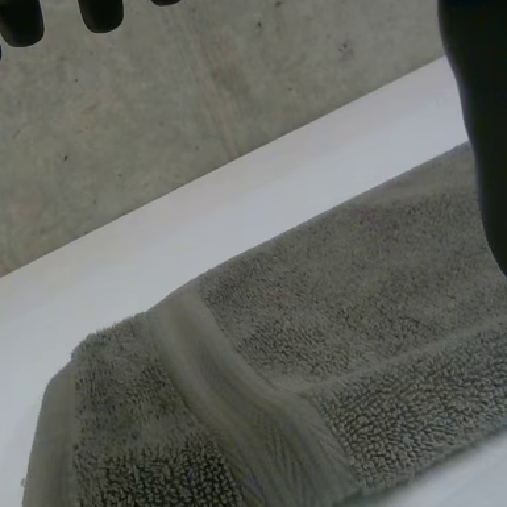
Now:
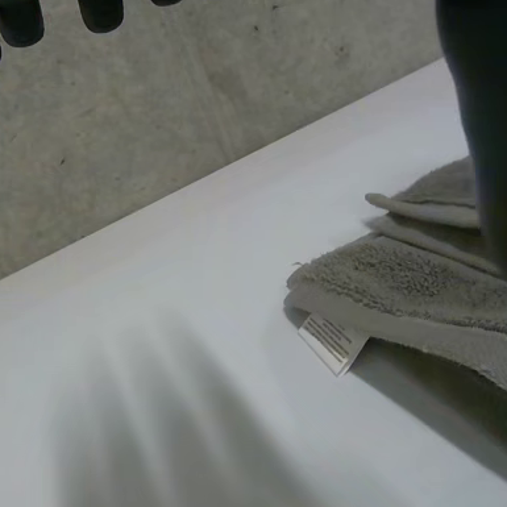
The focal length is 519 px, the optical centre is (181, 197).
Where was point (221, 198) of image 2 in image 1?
[224, 195]
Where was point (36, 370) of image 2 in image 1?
[39, 366]
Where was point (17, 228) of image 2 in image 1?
[20, 225]
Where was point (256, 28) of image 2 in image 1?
[259, 24]
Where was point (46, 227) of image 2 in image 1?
[49, 223]
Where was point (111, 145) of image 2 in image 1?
[114, 142]
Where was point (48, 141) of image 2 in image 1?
[50, 138]
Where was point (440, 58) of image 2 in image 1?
[443, 56]
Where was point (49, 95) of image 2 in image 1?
[52, 91]
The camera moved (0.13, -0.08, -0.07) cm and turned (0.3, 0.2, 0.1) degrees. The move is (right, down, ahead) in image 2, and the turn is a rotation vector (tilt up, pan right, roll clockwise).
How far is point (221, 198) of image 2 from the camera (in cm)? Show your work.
Same point in image 1: (224, 195)
Lens distortion: small
With the camera's turn undone = (224, 195) rotated by (-0.3, -0.2, -0.1) degrees = (222, 198)
Disparity in x = 222 - 221 = 1 px, too small to triangulate
Depth by eye ≈ 57.6 cm
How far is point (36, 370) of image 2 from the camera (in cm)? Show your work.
Same point in image 1: (39, 366)
Lens distortion: small
With the camera's turn undone = (39, 366) rotated by (-0.3, -0.2, -0.1) degrees = (37, 369)
Disparity in x = 37 - 36 = 1 px, too small to triangulate
Depth by eye ≈ 37.8 cm
